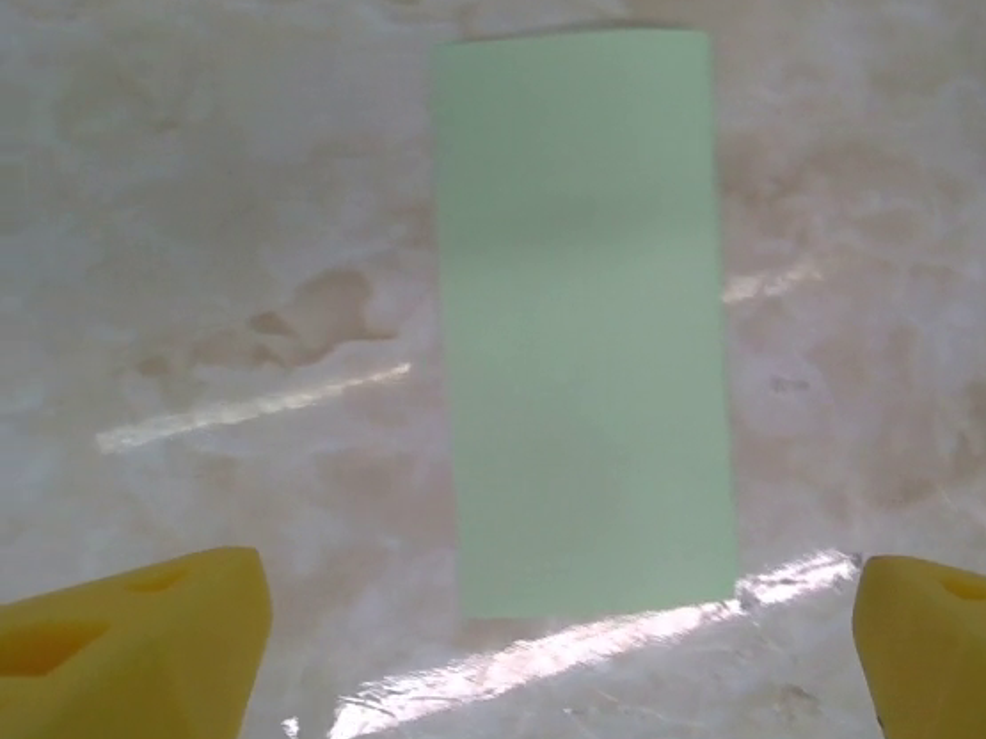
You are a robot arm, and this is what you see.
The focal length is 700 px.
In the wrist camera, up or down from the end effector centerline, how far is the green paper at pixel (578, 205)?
up 0.6 cm
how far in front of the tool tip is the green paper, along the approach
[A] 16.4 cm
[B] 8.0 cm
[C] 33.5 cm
A
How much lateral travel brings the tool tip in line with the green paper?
right 0.5 cm
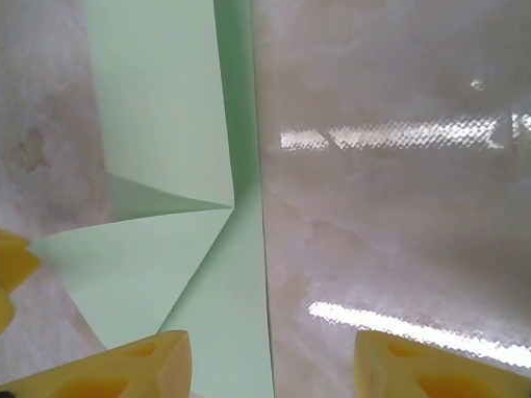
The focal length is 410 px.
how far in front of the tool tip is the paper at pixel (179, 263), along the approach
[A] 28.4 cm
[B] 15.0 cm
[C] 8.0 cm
C
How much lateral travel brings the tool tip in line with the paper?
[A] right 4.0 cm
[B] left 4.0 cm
B
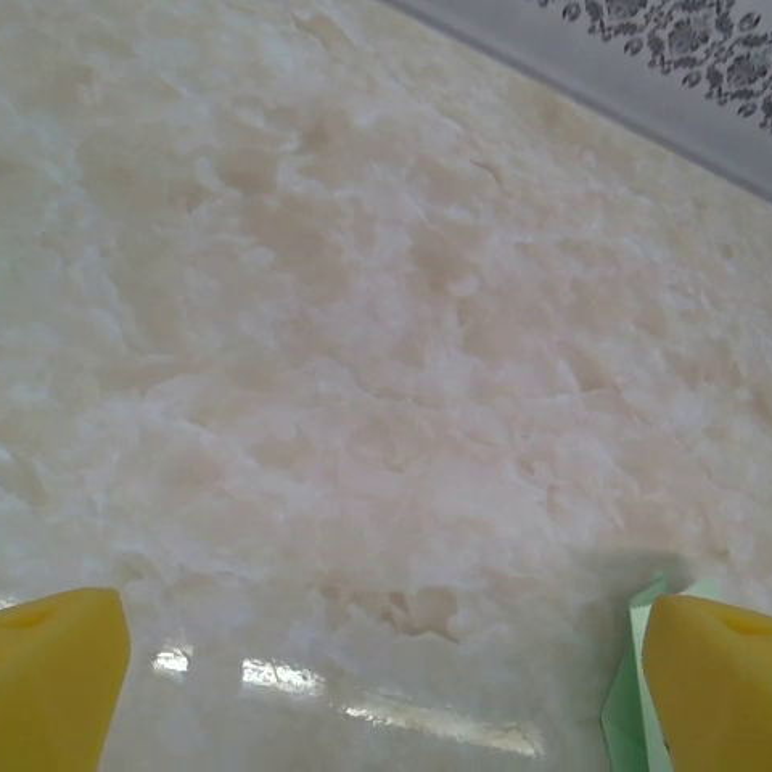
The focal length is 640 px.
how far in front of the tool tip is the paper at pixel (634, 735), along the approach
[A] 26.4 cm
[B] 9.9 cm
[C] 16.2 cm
C
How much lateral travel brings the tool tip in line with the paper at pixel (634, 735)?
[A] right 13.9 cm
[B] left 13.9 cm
A
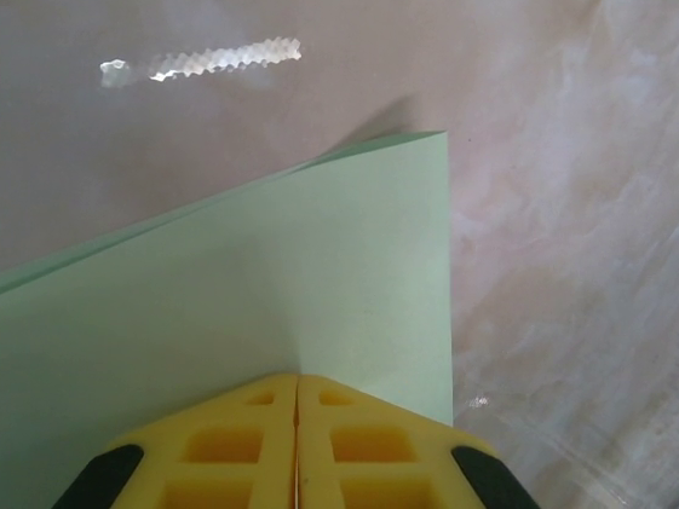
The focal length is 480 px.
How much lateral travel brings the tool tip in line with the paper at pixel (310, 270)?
right 0.2 cm
